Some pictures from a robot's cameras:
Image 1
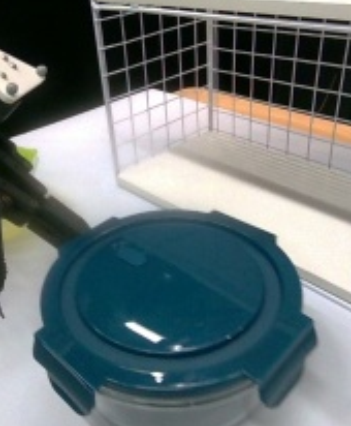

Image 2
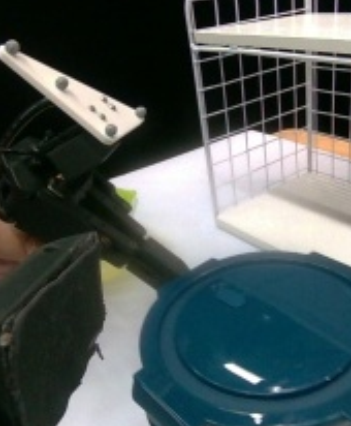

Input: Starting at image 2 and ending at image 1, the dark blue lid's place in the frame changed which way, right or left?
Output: left
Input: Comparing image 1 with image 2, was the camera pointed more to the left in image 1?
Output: no
